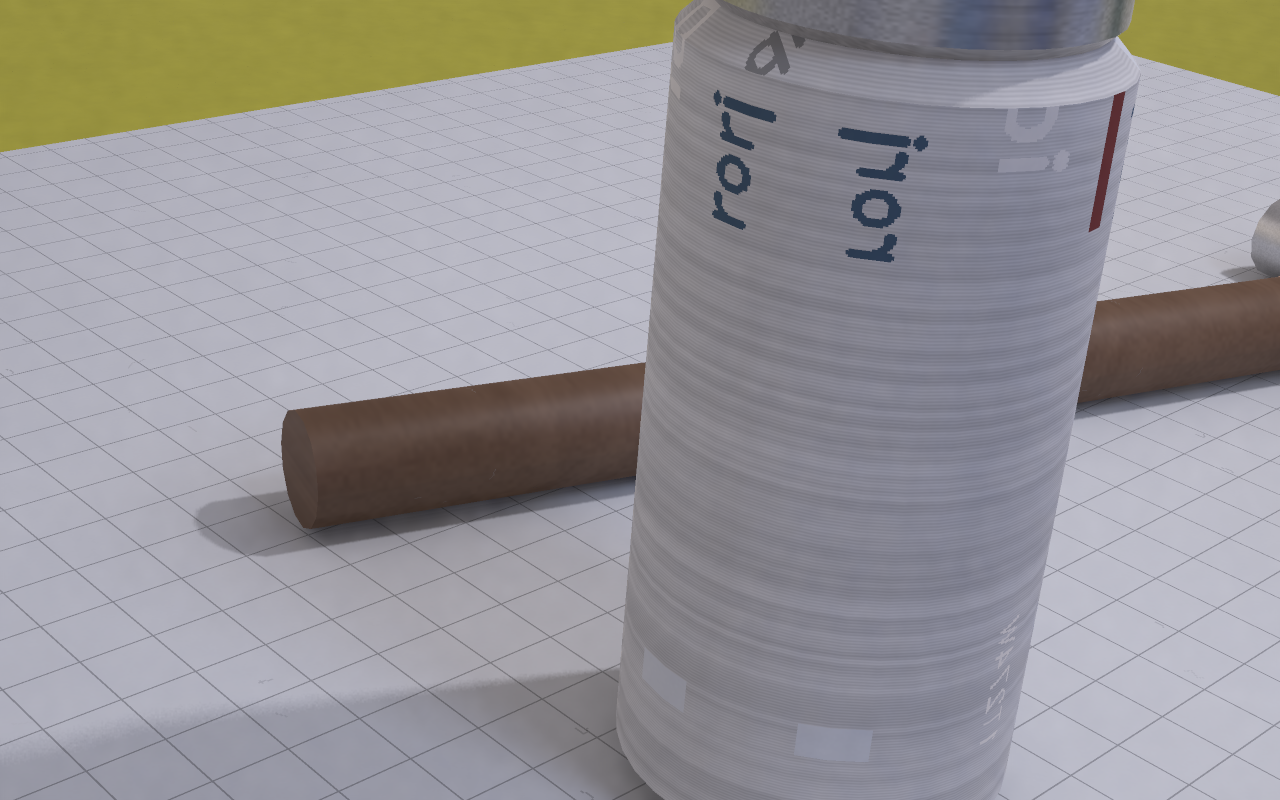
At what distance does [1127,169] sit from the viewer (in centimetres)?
66.2

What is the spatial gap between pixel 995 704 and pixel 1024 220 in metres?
0.084

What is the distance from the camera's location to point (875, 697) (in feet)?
0.923

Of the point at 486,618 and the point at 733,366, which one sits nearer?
the point at 733,366

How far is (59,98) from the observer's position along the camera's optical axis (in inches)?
127.10

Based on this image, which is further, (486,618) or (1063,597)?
(1063,597)

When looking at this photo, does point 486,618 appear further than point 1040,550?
Yes

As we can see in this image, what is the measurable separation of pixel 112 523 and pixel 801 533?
0.172 metres

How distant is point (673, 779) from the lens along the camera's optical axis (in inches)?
11.83

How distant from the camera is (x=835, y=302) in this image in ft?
0.838

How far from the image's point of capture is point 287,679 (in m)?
0.337

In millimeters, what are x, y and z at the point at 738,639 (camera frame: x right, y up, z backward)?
(15, -36, -282)

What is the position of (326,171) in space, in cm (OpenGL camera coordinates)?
(-10.0, 7.3, -59.3)

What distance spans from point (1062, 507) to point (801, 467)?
0.561 ft

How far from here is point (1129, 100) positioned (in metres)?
0.260

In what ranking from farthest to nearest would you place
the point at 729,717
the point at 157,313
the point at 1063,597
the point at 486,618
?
the point at 157,313, the point at 1063,597, the point at 486,618, the point at 729,717

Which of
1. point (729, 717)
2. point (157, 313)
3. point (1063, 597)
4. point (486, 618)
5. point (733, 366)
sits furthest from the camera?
point (157, 313)

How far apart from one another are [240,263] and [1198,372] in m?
0.258

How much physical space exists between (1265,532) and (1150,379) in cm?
6.3

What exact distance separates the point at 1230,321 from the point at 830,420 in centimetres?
24.8

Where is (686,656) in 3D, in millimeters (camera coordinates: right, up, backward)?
(7, -40, -290)

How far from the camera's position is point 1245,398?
1.592 ft

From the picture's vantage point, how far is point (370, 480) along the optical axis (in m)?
0.376
